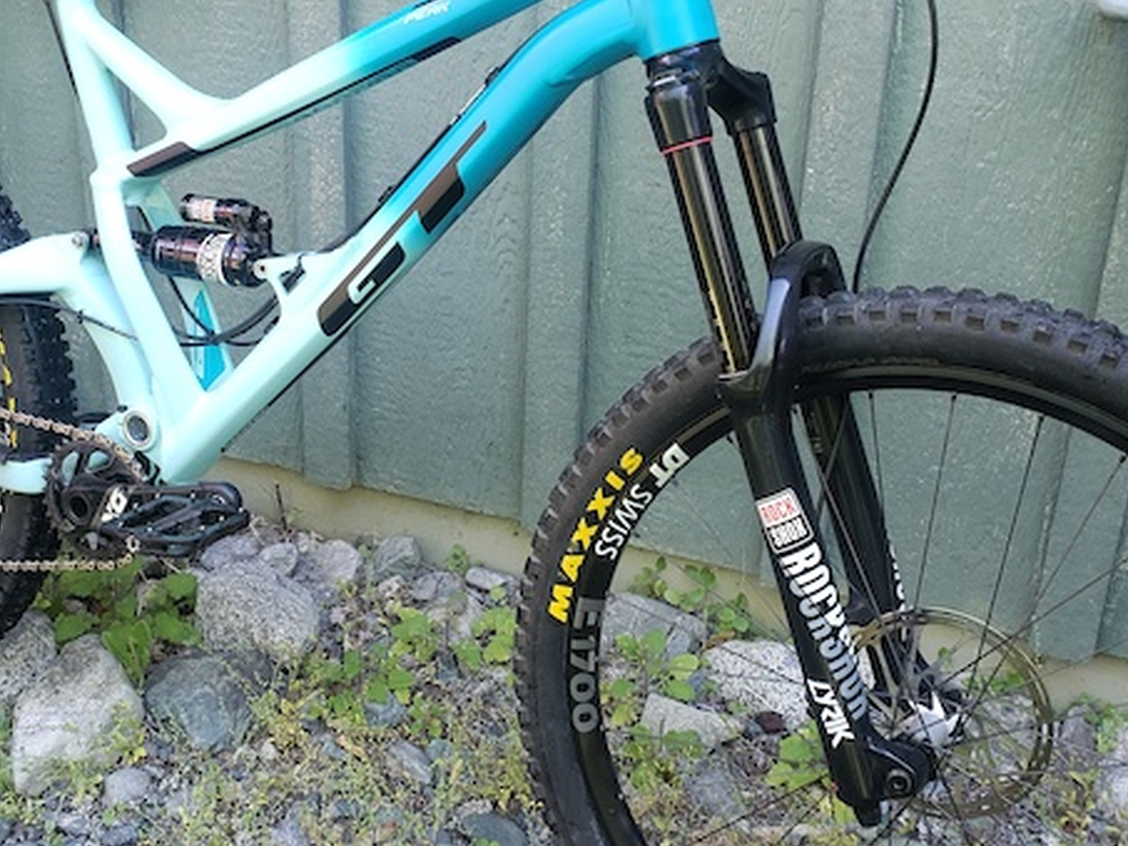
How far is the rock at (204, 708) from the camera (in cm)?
165.0
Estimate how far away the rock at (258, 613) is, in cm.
177.5
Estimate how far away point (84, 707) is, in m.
1.569
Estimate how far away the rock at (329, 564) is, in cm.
190.0
